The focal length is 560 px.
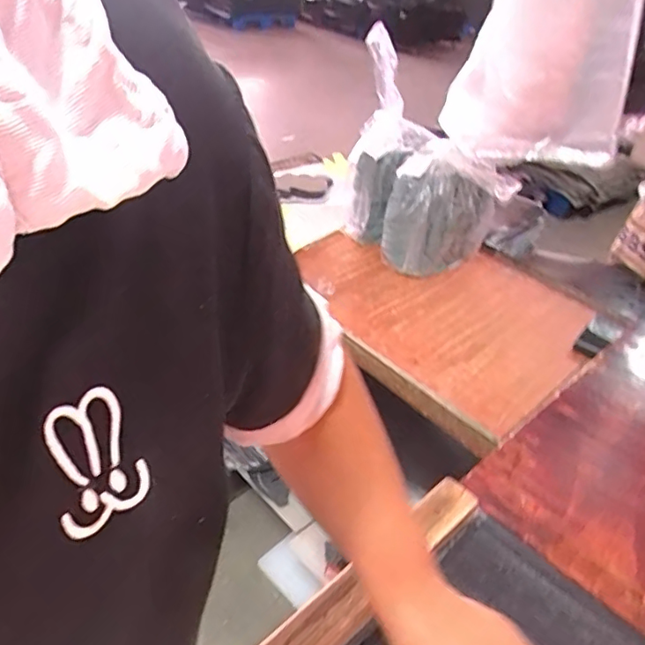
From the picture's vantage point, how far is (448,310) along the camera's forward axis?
1.088 metres

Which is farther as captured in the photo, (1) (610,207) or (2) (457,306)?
(1) (610,207)

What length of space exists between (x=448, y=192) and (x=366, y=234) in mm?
210

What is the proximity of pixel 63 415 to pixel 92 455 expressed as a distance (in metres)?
0.017

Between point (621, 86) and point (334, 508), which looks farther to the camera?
point (621, 86)

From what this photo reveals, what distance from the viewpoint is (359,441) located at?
0.359m

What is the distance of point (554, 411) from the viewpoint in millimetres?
593

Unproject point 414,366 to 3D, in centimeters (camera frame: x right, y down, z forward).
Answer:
(15.4, 7.4, 94.0)

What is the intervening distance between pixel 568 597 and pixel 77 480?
15.71 inches

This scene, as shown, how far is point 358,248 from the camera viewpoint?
4.059 feet

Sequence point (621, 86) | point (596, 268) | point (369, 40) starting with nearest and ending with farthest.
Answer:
point (621, 86), point (369, 40), point (596, 268)

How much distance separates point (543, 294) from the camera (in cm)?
112.9

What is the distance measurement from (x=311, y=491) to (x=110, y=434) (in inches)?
8.34

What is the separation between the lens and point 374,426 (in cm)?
36.9

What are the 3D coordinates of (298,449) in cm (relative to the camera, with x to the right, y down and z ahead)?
(-1.6, 8.4, 37.0)

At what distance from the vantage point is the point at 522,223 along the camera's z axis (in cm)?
218.0

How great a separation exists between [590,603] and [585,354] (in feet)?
2.053

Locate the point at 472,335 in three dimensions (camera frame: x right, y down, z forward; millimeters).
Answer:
(277, 24, 1039)

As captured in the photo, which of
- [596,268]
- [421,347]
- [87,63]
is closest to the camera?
[87,63]

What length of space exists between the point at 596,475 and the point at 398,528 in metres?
0.291

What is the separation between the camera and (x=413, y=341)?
0.977 m

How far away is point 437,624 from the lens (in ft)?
1.025
